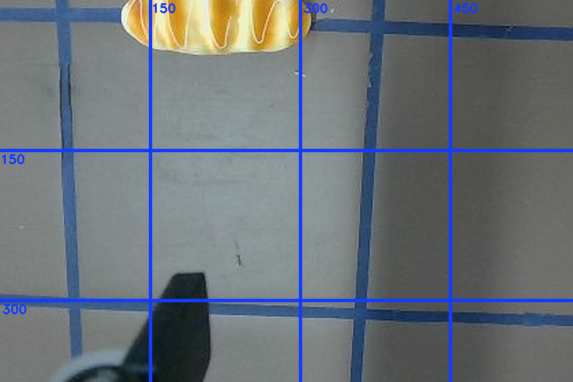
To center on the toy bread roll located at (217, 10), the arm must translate left.
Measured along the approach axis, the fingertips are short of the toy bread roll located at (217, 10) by 29.8 cm.
